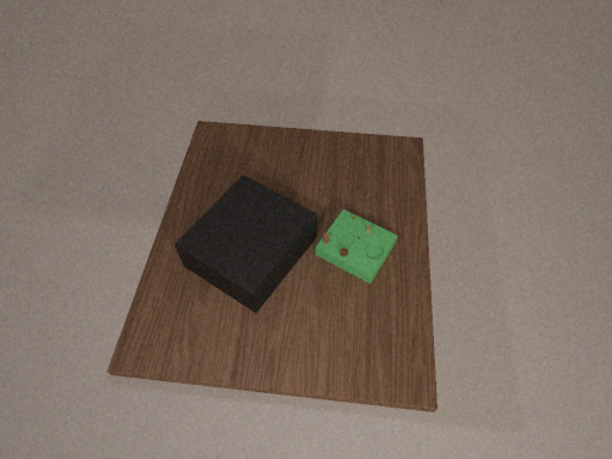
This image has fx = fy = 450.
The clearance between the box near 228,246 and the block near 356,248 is 2.4 cm.
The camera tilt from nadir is 35°.
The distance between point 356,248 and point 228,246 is 30.2 cm.
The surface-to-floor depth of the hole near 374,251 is 0.8 cm.
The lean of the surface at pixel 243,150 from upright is 90°.
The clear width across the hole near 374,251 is 4.5 cm.
